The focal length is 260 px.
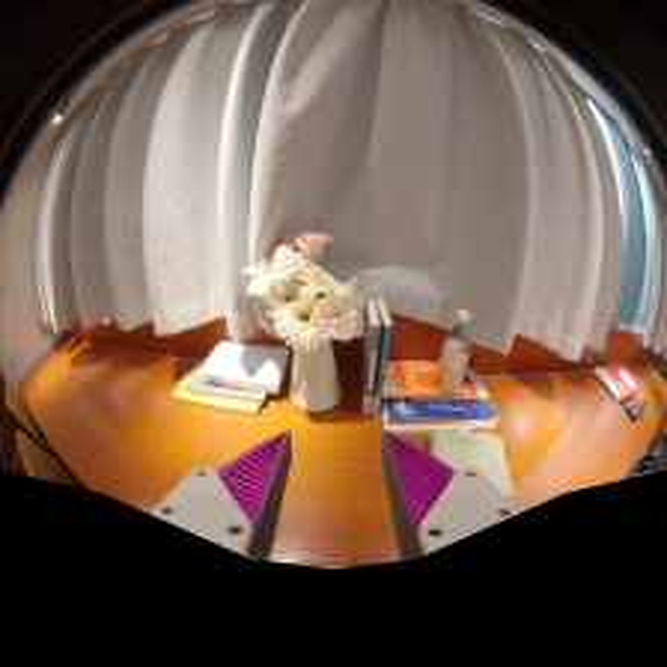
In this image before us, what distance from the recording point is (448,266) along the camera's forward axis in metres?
0.601

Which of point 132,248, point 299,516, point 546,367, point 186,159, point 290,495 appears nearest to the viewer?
point 299,516

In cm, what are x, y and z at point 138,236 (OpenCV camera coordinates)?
(-57.7, -28.3, 56.1)

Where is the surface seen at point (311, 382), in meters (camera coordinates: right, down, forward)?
(-0.052, 0.113, 0.583)

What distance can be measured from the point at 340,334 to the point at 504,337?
392 millimetres

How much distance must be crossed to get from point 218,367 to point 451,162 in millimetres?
797

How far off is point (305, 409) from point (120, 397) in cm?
62.0

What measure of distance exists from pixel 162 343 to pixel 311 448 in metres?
0.694

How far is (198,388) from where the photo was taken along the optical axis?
2.110 ft

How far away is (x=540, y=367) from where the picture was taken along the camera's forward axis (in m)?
0.698

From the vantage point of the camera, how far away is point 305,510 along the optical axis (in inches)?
15.02

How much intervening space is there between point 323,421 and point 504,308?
498 millimetres

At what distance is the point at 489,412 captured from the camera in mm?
547

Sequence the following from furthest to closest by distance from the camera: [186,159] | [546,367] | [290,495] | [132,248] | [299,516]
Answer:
[546,367]
[132,248]
[186,159]
[290,495]
[299,516]

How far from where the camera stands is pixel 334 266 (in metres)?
0.633

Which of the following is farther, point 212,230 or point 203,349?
point 203,349

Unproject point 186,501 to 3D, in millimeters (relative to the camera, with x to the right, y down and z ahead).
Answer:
(-55, 63, 69)

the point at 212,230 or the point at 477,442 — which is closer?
the point at 477,442

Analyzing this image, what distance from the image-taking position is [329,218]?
22.73 inches

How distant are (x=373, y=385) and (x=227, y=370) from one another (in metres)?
0.377

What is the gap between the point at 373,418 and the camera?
1.946ft

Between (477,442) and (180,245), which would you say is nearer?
(477,442)

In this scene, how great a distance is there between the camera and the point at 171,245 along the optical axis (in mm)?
522
